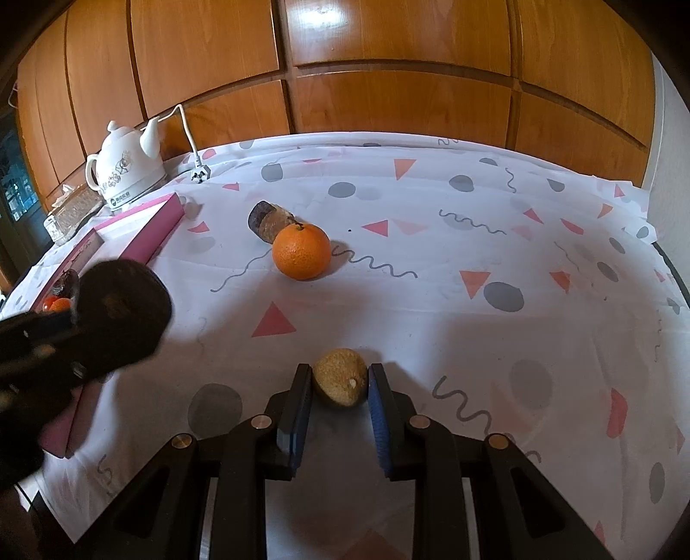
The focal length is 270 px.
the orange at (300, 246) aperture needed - 3.9cm
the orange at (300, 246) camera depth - 16.6cm
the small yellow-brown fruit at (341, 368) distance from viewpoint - 11.2cm
